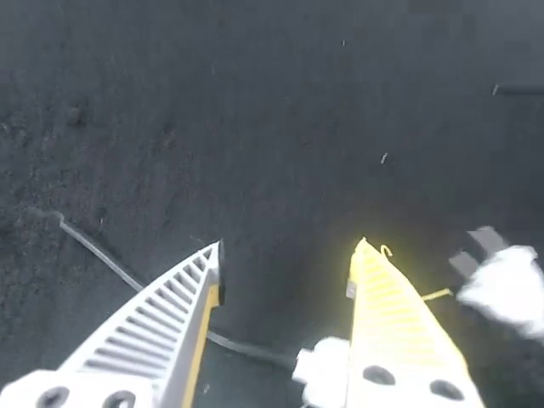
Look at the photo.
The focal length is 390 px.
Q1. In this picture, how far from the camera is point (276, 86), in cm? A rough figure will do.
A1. Approximately 24 cm.

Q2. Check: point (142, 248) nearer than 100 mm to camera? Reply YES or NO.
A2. NO

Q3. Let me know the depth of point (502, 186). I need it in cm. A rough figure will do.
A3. It's roughly 23 cm from the lens.

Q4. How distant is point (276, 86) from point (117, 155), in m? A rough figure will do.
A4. My estimate is 0.10 m.

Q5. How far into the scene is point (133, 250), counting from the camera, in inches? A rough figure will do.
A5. Roughly 7 in.

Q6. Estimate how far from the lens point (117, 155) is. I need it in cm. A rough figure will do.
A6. It's about 21 cm away.

